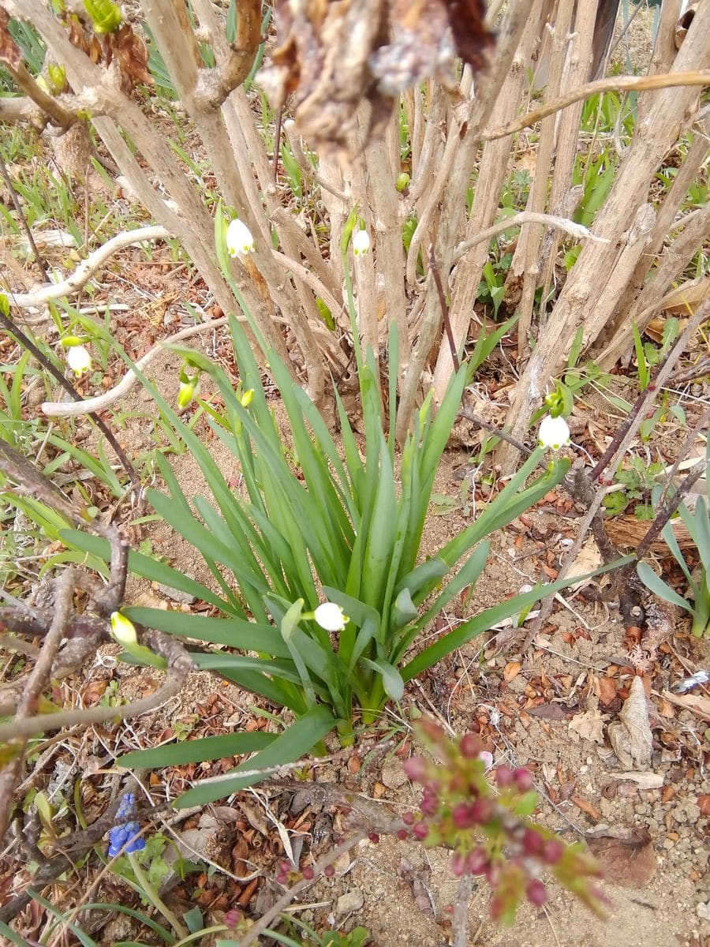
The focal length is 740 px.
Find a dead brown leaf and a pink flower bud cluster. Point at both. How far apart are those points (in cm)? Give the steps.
Dead brown leaf: at (625, 856), depth ≈ 47.2 cm
Pink flower bud cluster: at (491, 825), depth ≈ 26.1 cm
Gap across the image ≈ 17.4 cm
Depth gap = 47.2 − 26.1 = 21.1 cm
Total distance = √(gap across the image² + depth gap²) = √(17.4² + 21.1²) = 27.3 cm
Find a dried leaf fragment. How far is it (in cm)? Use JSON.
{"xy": [633, 730], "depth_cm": 50.9}
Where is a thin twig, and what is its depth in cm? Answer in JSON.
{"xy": [126, 379], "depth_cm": 53.0}
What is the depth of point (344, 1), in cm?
22.7
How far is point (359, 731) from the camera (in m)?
0.51
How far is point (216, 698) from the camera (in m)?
0.56
